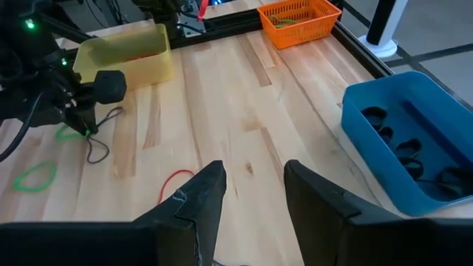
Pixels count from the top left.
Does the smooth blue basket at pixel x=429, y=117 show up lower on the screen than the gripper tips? No.
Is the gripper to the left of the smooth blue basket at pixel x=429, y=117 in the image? yes
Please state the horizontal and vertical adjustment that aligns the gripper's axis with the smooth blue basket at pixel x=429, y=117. Shift 27.7 centimetres to the right and 5.0 centimetres down.
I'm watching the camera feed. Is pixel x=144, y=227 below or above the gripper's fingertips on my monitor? In the frame, pixel x=144, y=227 is below the gripper's fingertips.
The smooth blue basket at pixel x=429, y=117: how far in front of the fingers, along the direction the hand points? About 24.2 centimetres, forward only.
